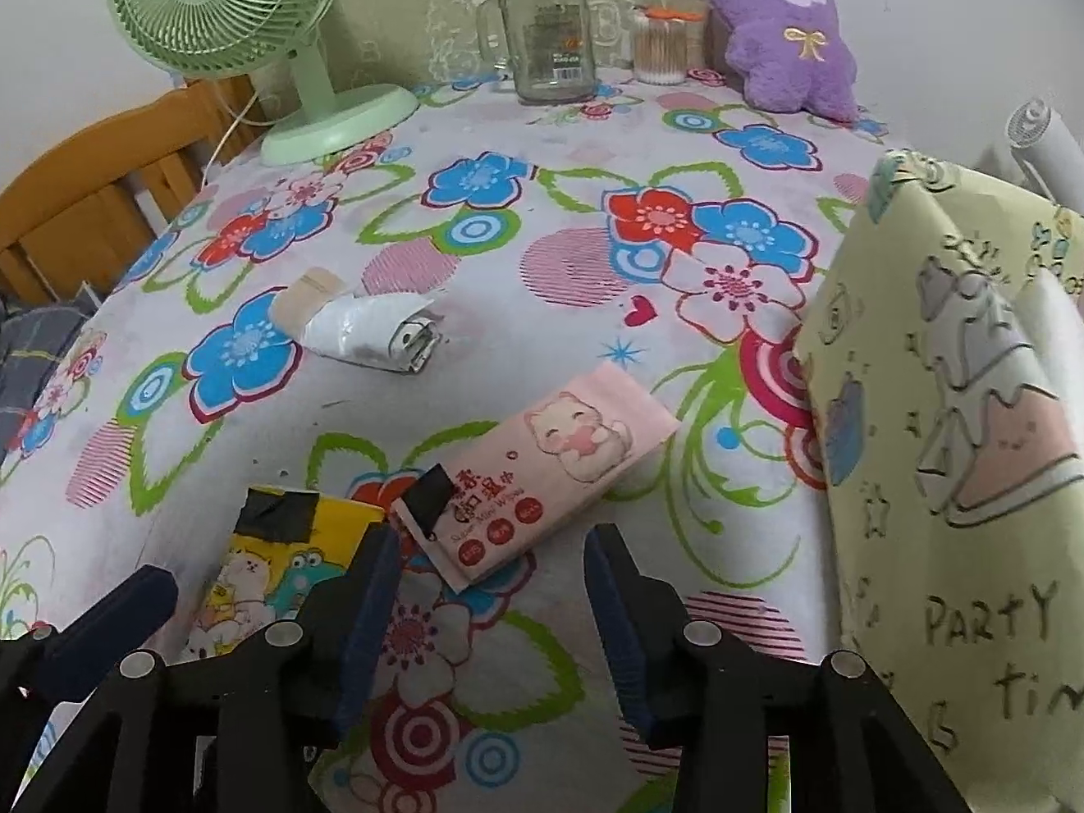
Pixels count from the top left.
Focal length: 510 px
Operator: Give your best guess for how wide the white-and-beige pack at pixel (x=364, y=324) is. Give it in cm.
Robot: 2.9 cm
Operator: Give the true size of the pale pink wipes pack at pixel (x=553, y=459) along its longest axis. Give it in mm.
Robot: 93 mm
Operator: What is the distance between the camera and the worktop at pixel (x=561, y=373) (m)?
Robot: 0.192 m
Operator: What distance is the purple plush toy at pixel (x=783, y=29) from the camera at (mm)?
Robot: 291 mm
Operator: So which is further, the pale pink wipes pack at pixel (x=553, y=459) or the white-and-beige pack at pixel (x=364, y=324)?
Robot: the white-and-beige pack
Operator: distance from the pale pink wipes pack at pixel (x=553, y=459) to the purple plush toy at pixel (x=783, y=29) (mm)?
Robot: 441 mm
